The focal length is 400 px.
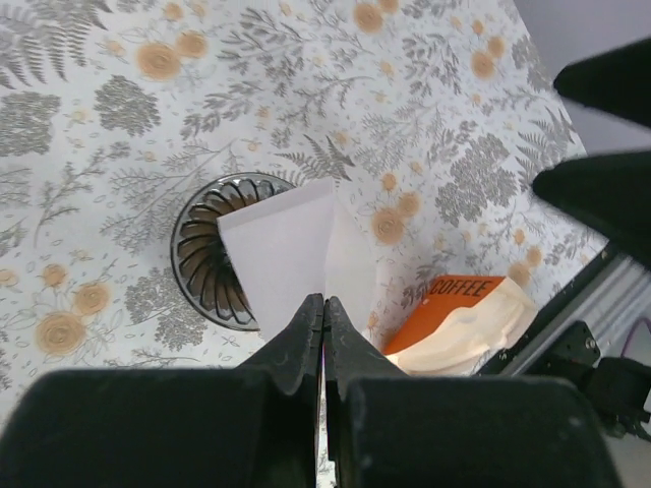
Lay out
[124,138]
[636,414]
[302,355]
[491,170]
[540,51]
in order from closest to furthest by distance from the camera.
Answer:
[302,355] < [124,138] < [636,414] < [491,170] < [540,51]

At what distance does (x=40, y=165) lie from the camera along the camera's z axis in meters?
0.371

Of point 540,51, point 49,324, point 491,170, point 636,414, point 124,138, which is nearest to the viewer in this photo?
point 49,324

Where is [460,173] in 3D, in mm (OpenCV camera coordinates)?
(181, -101, 539)

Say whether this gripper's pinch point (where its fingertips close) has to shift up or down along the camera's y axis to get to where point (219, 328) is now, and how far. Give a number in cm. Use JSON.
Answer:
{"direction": "down", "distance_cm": 6.7}

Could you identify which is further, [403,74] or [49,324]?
[403,74]

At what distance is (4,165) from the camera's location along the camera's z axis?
0.362m

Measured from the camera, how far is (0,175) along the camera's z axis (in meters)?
0.360

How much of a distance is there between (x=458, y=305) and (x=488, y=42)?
0.399 metres

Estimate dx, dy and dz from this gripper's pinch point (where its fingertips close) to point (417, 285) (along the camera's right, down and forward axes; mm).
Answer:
(118, 29, 359)

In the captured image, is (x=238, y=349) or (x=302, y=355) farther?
(x=238, y=349)

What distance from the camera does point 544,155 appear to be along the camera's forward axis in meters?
0.595

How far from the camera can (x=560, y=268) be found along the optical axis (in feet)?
1.955

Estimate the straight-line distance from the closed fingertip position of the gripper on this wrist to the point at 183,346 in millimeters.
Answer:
309

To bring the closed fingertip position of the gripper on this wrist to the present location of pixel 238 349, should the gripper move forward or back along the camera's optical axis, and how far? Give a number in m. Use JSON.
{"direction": "forward", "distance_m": 0.278}

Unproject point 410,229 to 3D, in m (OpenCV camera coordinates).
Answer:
(0.107, -0.024, 0.508)

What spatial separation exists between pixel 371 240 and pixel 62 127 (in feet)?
1.136

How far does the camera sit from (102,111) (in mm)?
391

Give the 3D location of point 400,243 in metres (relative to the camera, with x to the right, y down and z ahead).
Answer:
(0.092, -0.005, 0.502)

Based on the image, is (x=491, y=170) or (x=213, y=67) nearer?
(x=213, y=67)

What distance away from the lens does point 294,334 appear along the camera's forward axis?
97mm

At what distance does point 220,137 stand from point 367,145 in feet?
0.583

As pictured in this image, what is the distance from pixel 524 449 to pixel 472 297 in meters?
0.407

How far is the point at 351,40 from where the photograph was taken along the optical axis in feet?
1.606

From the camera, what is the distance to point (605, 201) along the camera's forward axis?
0.409 ft

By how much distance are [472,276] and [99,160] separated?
16.23 inches

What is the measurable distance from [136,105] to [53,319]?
225 millimetres
